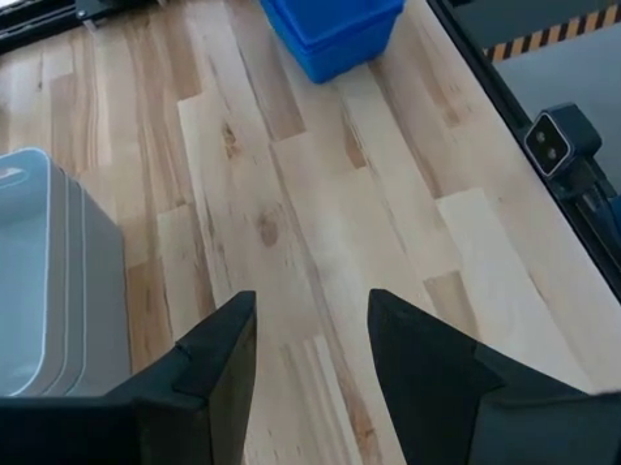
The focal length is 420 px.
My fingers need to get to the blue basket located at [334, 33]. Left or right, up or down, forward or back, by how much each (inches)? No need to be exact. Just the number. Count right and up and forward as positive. (2, 4, 14)
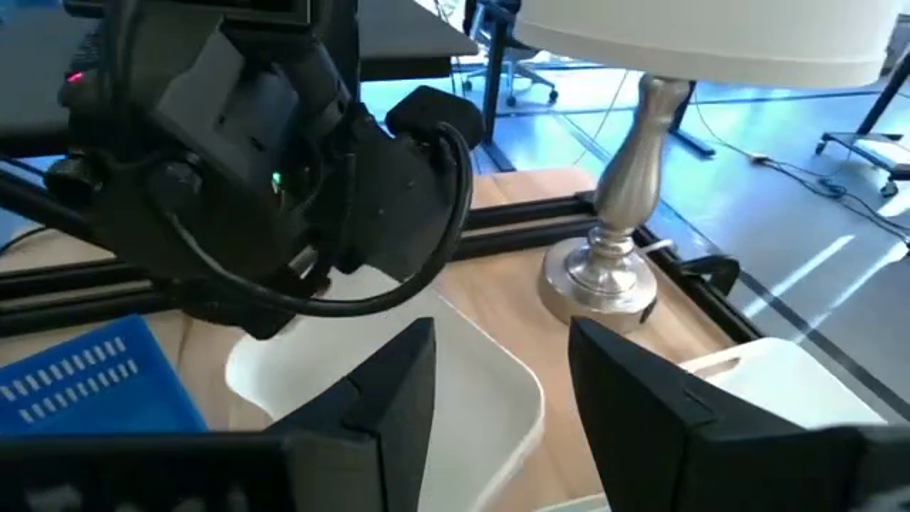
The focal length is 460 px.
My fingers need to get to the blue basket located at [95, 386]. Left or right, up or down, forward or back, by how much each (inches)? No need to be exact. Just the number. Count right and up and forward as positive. (-12, -7, 8)
